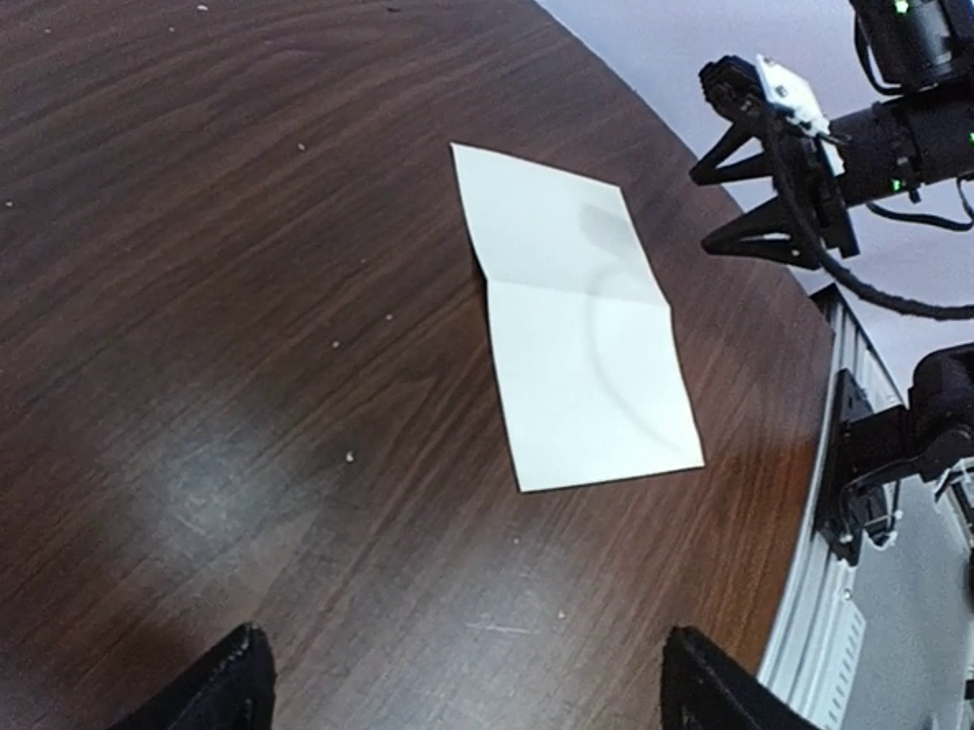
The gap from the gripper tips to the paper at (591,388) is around 216 mm.
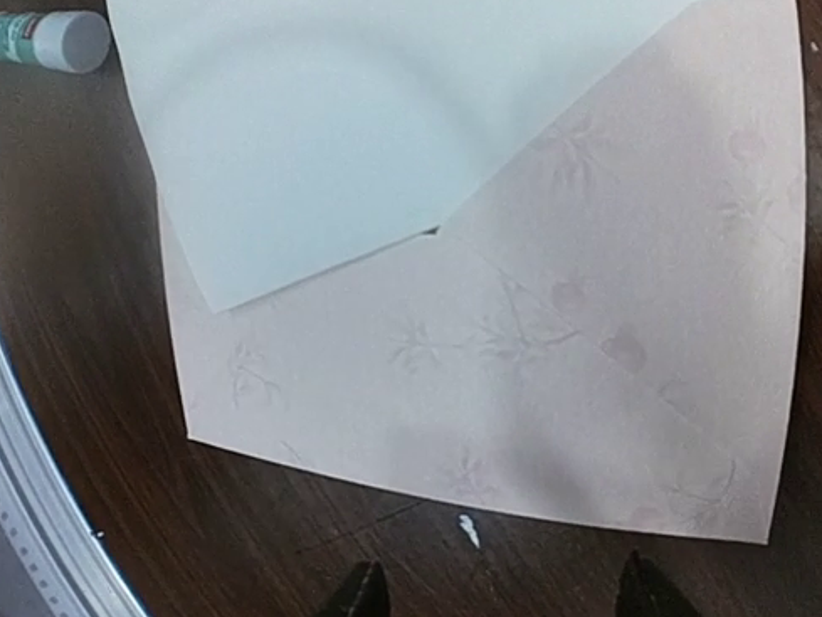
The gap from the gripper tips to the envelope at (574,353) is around 48 mm.
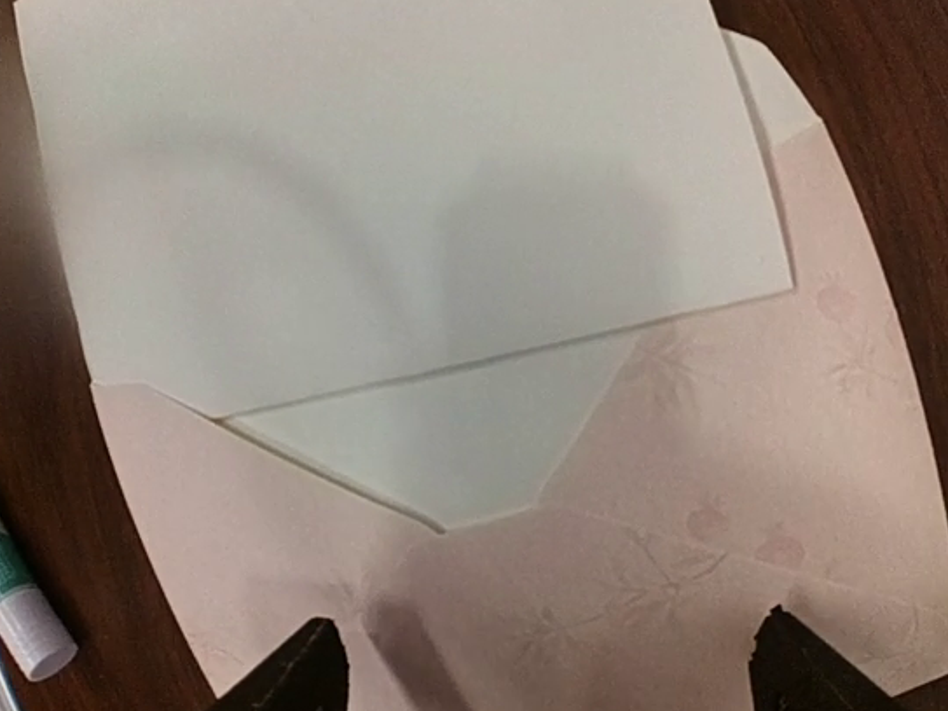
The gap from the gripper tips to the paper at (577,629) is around 9 mm.
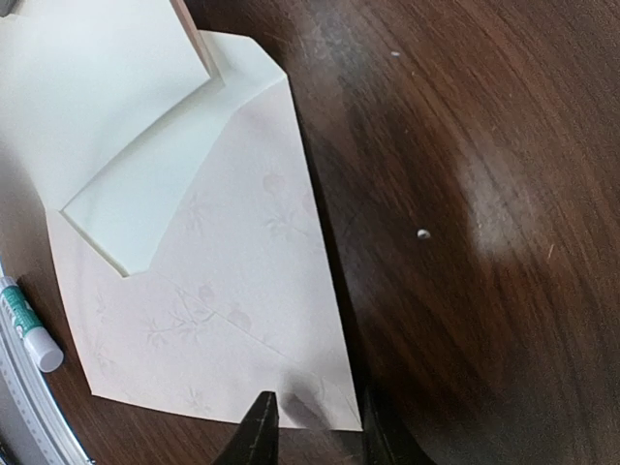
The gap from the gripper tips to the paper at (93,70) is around 146 mm.
